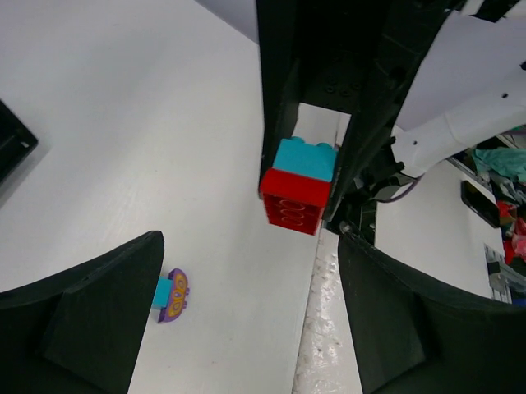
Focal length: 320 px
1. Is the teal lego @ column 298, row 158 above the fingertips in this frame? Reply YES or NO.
YES.
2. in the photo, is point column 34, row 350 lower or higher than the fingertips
Lower.
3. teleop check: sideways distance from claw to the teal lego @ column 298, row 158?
Right by 2.6cm.
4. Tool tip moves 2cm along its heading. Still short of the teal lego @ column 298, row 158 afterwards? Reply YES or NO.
YES.
